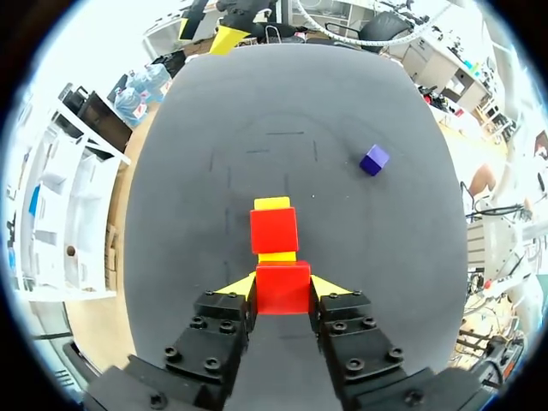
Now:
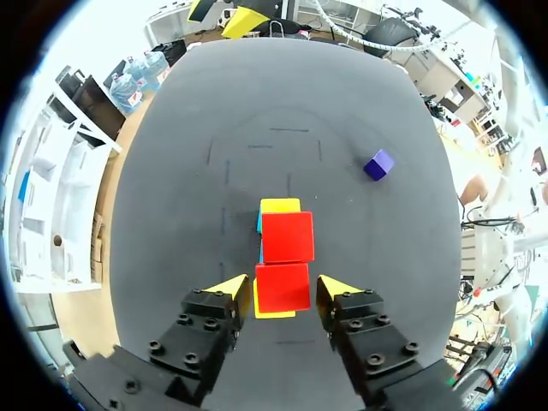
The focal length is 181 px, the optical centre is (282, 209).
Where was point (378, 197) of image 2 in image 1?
[375, 192]
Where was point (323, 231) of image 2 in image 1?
[321, 228]
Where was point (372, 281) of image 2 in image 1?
[373, 275]
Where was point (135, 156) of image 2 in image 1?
[143, 167]
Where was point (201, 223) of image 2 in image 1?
[207, 226]
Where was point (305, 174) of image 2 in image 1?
[302, 174]
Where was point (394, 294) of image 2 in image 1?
[396, 289]
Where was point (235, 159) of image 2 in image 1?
[235, 165]
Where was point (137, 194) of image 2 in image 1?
[146, 202]
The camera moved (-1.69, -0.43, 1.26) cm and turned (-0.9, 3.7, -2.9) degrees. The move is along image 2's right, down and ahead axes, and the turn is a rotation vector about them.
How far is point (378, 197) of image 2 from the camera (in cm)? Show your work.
In image 1: (375, 192)
Lens distortion: too large to triangulate
Depth ≈ 24.1 cm
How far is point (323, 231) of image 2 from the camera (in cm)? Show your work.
In image 1: (321, 228)
Lens distortion: small
With the camera's turn undone = (321, 228) rotated by (0.9, -3.7, 2.9) degrees = (308, 227)
Parallax in x = 308 - 323 = -15 px
Pixels from centre = 308 - 282 = 26 px
Depth = (focal length × move right - pixels from centre × move ahead) / parallax = (181 × (-1.69) - 26 × 1.26) / (-15) = (-305.89 - 32.76) / (-15) = -338.65 / (-15) = 22.6 cm
